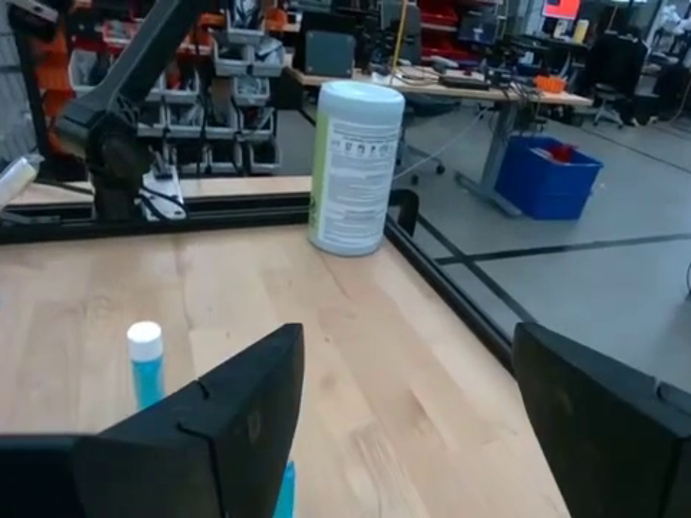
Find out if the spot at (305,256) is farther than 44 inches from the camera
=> No
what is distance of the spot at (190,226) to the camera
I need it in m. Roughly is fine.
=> 0.65 metres
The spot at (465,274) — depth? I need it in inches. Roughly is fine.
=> 89 inches
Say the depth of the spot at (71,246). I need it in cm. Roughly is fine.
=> 58 centimetres
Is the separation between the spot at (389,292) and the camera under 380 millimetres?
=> No
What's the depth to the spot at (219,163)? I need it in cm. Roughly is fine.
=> 229 centimetres
